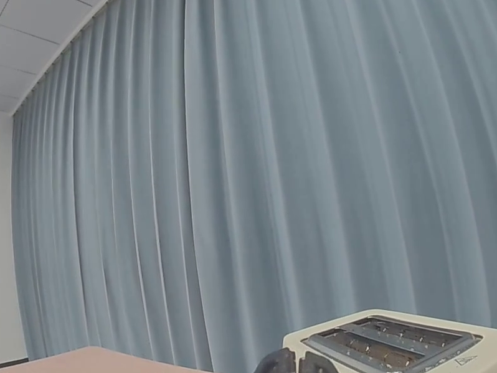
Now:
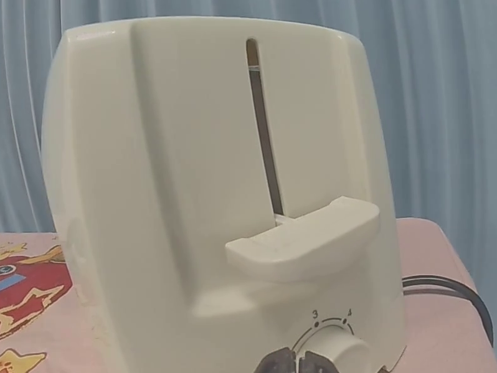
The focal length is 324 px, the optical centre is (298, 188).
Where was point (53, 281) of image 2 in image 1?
out of view
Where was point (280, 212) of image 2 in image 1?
out of view
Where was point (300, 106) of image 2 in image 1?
out of view
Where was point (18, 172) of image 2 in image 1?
[137, 284]
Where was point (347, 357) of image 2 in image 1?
out of view
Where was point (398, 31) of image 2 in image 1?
out of view
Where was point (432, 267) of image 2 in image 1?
out of view
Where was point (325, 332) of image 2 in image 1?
out of view
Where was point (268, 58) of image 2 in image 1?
out of view
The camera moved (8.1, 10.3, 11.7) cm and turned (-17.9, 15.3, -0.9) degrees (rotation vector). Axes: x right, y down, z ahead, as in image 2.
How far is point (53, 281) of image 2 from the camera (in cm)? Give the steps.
Match in image 1: out of view, so can't triangulate
Depth by eye ≈ 30.5 cm
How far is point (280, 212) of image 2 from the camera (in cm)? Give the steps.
Match in image 1: out of view, so can't triangulate
Depth by eye ≈ 11.0 cm
